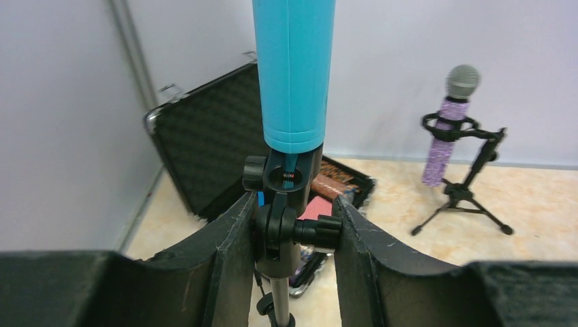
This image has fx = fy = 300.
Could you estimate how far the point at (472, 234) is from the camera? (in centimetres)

56.6

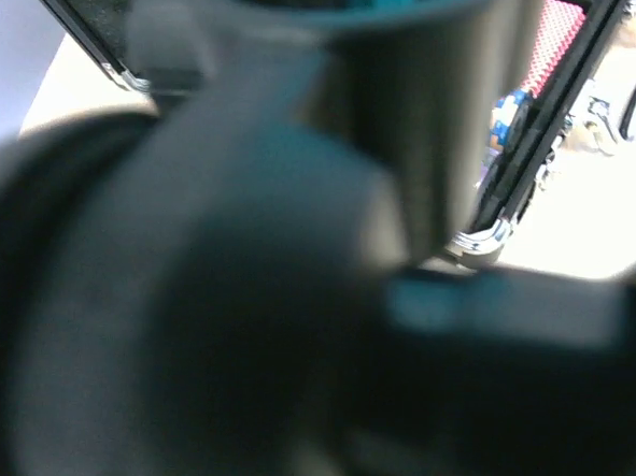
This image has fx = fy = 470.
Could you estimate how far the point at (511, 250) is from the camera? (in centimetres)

22.3

